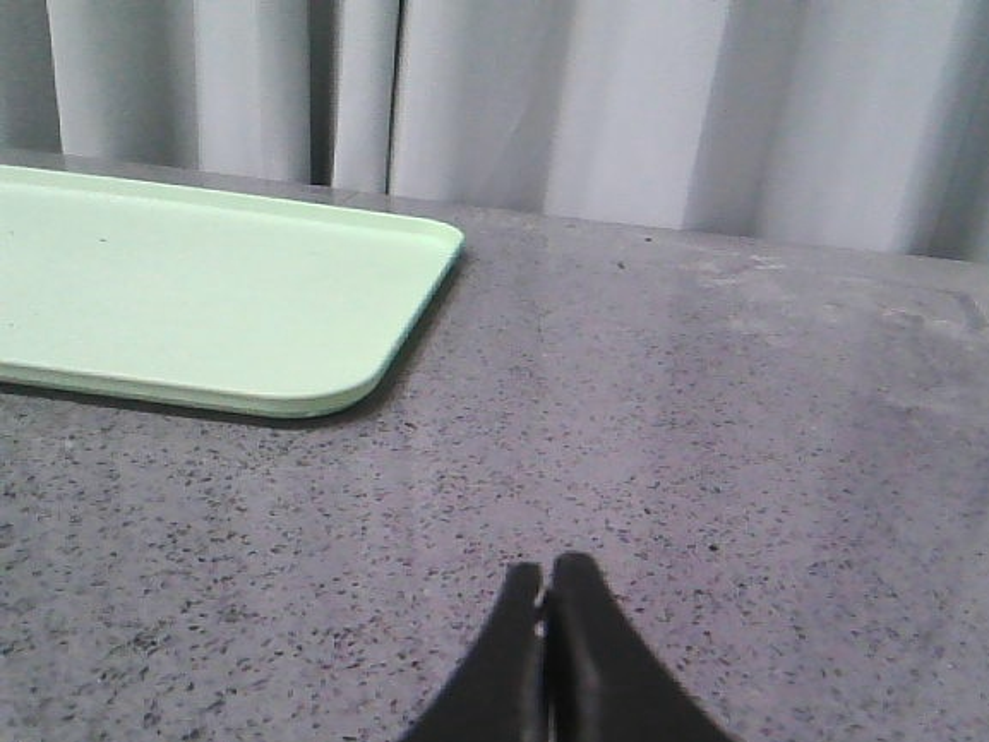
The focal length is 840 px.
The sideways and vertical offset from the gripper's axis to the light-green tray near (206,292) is 17.3 cm left and 3.1 cm down.
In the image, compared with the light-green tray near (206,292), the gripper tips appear lower.
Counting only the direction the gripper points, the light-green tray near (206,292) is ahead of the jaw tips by 31.5 cm.
